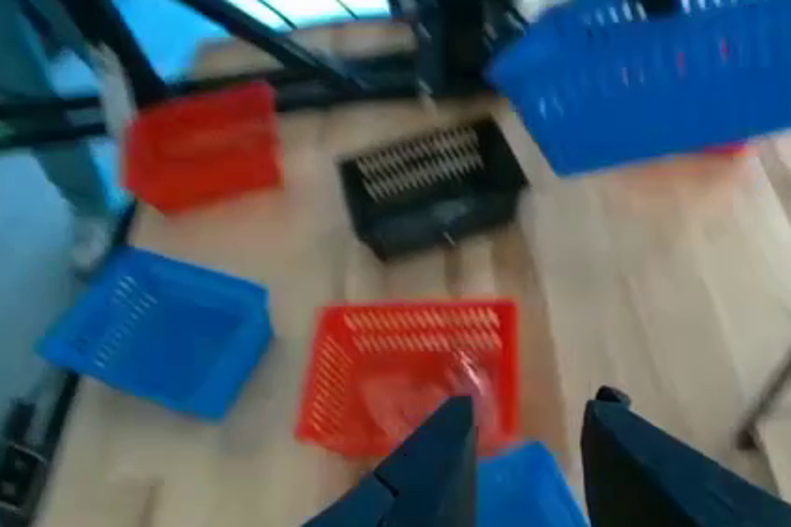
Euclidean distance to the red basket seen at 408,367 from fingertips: 38.9 centimeters
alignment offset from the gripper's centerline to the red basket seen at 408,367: 6.5 centimeters to the left; 15.5 centimeters down
